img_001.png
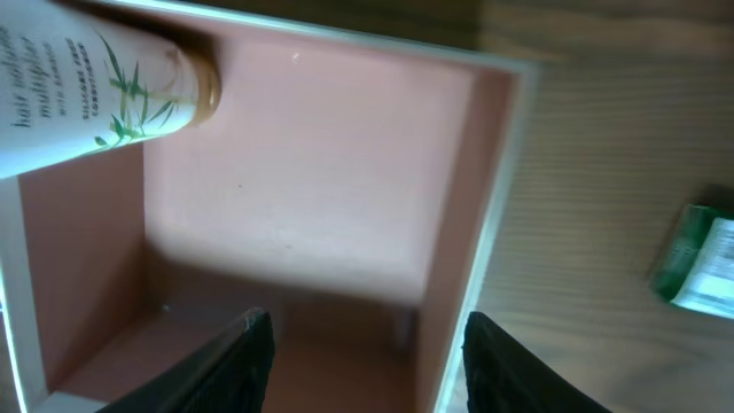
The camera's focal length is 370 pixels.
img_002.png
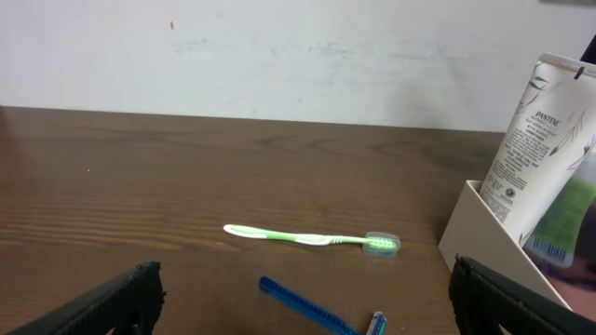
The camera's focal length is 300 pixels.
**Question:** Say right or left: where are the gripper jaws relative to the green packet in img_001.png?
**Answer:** Left.

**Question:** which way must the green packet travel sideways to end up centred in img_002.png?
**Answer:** Left.

